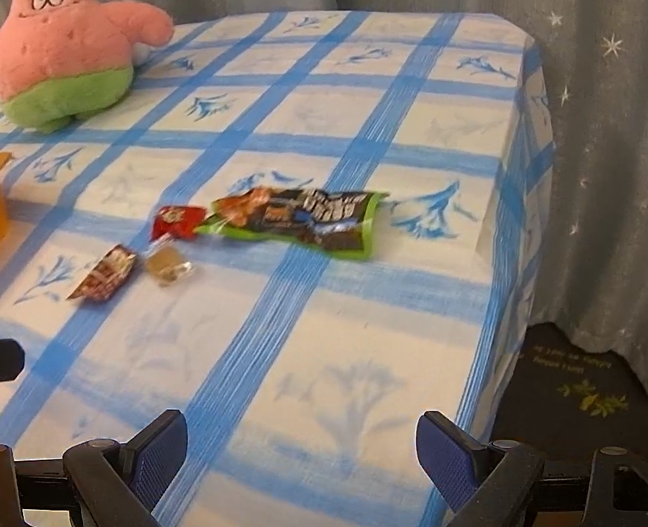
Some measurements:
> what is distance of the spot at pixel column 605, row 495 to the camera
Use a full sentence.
From the lens, the spot at pixel column 605, row 495 is about 0.066 m away.
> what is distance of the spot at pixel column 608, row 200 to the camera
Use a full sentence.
From the lens, the spot at pixel column 608, row 200 is about 0.715 m away.
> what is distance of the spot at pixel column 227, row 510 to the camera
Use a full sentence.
From the lens, the spot at pixel column 227, row 510 is about 0.185 m away.
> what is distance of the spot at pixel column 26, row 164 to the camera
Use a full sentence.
From the lens, the spot at pixel column 26, row 164 is about 0.438 m away.
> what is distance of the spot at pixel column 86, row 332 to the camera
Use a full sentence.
From the lens, the spot at pixel column 86, row 332 is about 0.270 m away.
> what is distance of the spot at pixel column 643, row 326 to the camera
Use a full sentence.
From the lens, the spot at pixel column 643, row 326 is about 0.827 m away.
